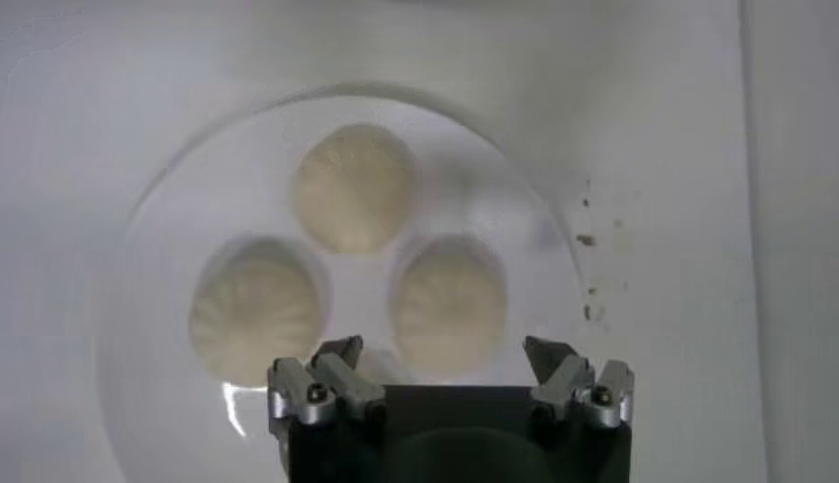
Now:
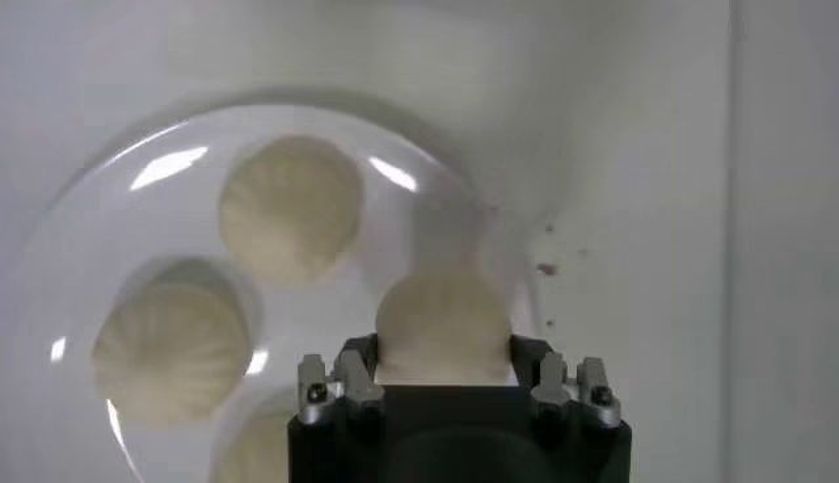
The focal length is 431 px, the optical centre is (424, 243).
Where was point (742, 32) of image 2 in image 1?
out of view
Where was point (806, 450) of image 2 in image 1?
out of view
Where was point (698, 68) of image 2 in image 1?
out of view
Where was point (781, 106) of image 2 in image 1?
out of view
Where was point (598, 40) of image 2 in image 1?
out of view
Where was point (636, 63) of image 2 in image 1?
out of view
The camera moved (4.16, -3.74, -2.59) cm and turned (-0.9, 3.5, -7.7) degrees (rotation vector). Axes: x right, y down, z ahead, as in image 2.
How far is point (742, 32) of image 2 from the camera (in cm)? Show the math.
In image 1: out of view, so can't triangulate
Depth by eye ≈ 33.6 cm
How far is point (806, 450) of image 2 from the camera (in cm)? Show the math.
In image 1: out of view, so can't triangulate
Depth by eye ≈ 31.3 cm
